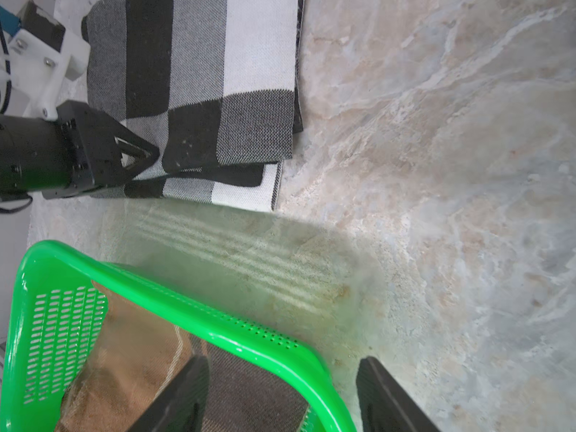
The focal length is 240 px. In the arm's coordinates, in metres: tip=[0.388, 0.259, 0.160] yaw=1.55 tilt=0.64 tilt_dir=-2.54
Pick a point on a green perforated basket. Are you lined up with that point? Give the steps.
Green perforated basket: at (59, 307)
Where the gripper would land if lowered straight down: (349, 286)
Error right in the image ≈ -0.335 m
Error up in the image ≈ -0.042 m
Image right, in the arm's axes = (cos(yaw), sin(yaw)) = (cos(1.55), sin(1.55)) = (0.021, 1.000)
Image up, in the arm's axes = (-sin(yaw), cos(yaw)) = (-1.000, 0.021)
Move = error right · image right + error up · image up = -0.335 · (0.021, 1.000) + (-0.042) · (-1.000, 0.021) = (0.035, -0.336) m
Goal = tip + move = (0.388, 0.259) + (0.035, -0.336) = (0.423, -0.077) m
Distance to move = √(0.035² + (-0.336)²) = 0.338 m
Lined up (within 0.02 m)? 0.338 ≥ 0.02, so no
